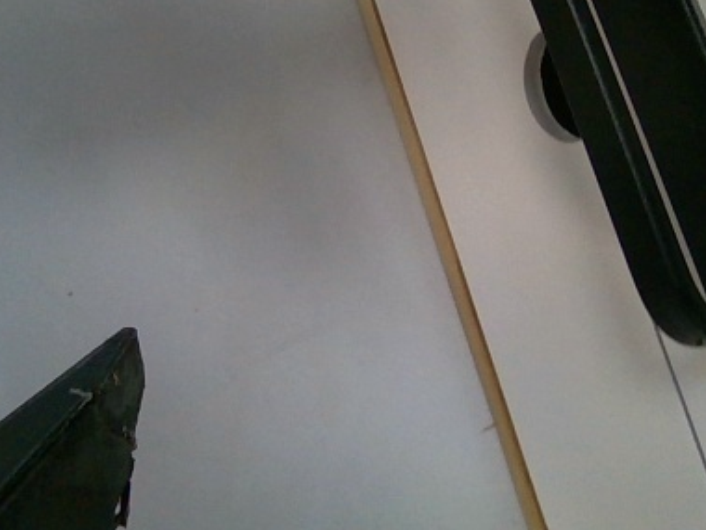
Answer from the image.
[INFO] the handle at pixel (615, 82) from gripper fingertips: 109 mm
